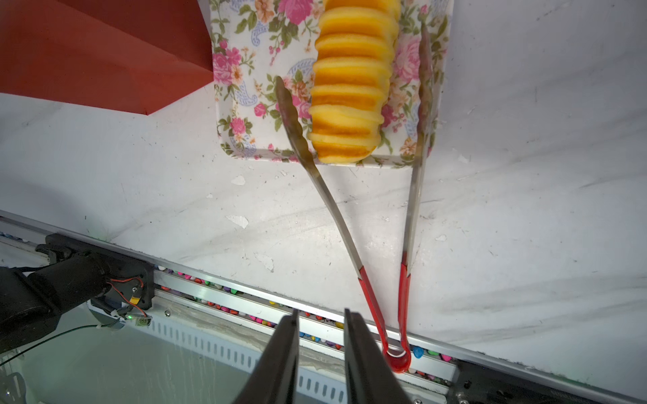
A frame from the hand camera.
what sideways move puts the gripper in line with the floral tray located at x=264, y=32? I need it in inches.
2.3 in to the left
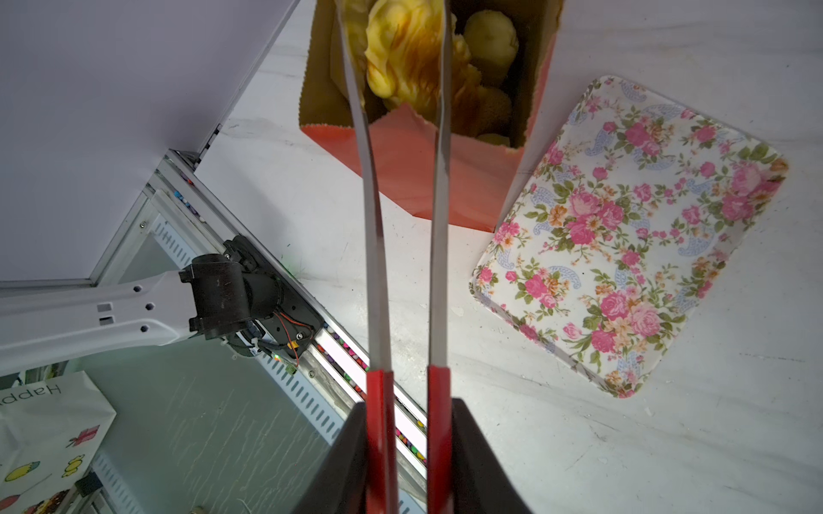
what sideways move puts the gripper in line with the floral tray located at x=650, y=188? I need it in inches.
11.1 in to the right
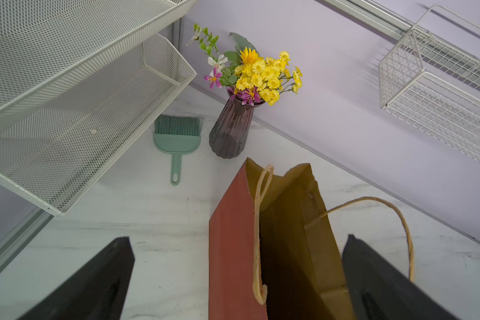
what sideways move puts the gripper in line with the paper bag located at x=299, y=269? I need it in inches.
3.0 in to the right
